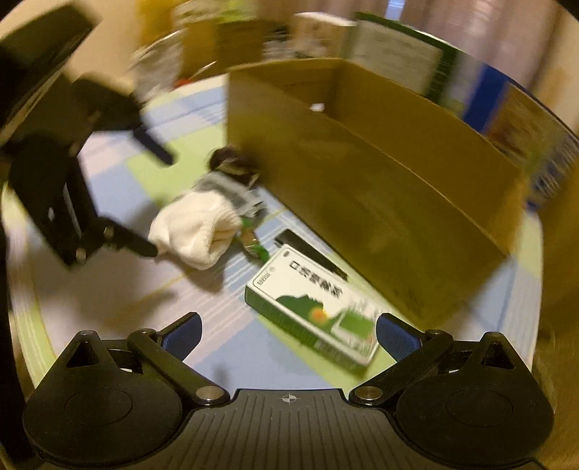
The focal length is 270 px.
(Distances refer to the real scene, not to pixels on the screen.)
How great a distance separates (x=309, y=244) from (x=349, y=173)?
0.090m

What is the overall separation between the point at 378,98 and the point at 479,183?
0.194 m

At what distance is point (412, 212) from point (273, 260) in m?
0.119

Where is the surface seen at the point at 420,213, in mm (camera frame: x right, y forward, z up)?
(95, 180, 26)

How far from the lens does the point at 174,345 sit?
0.095m

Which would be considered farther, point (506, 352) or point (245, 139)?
point (245, 139)

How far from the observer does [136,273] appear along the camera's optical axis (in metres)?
0.227

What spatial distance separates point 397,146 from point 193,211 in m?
0.318

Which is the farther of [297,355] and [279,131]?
[279,131]

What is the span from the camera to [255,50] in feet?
3.794

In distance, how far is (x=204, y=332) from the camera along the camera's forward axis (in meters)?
0.209

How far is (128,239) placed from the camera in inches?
6.55

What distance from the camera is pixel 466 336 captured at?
0.795 ft

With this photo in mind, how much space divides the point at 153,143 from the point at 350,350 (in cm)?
24.1

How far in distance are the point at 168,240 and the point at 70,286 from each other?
0.401ft

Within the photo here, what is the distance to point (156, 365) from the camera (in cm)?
6.6

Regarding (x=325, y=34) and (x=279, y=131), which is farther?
(x=325, y=34)

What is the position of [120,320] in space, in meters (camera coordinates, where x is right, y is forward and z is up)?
(-0.148, 0.198, -0.062)

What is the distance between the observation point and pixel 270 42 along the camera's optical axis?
1192mm

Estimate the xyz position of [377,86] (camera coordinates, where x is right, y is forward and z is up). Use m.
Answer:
(0.133, 0.340, 0.246)

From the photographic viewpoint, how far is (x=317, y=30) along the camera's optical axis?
0.423 meters

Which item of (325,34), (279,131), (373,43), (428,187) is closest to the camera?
(428,187)

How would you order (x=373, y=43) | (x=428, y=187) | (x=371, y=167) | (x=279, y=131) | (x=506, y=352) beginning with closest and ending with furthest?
(x=506, y=352) < (x=428, y=187) < (x=371, y=167) < (x=279, y=131) < (x=373, y=43)
